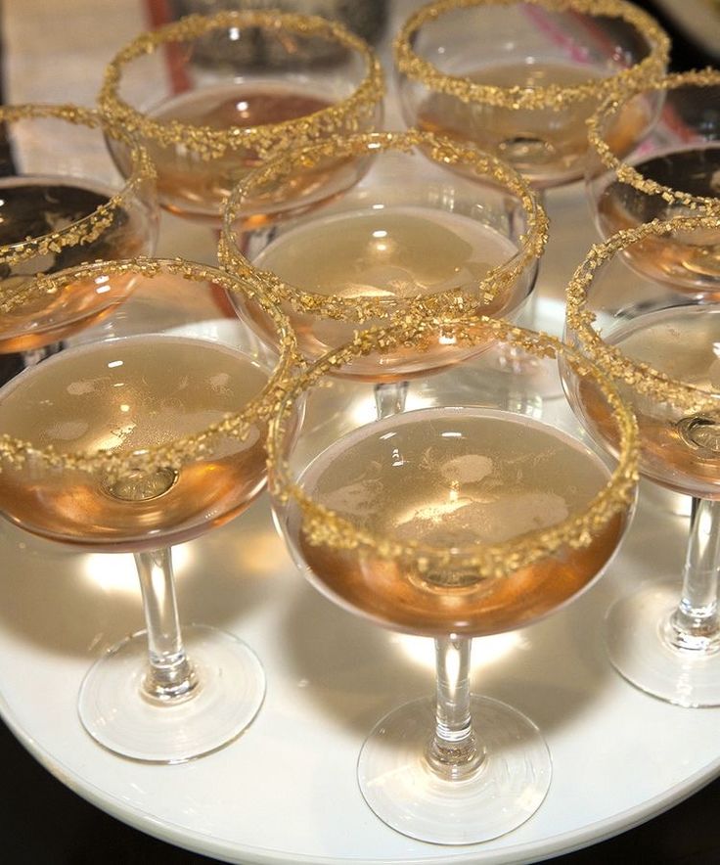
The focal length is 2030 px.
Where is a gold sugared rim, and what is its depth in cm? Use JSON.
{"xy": [476, 554], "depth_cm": 50.6}
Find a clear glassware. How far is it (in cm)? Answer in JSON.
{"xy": [448, 547], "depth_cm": 54.7}
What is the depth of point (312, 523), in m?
0.52
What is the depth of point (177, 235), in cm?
79.5
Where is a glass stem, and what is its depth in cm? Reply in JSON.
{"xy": [162, 629], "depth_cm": 63.2}
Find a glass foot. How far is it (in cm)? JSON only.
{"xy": [464, 796], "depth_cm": 60.1}
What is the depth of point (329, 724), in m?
0.62
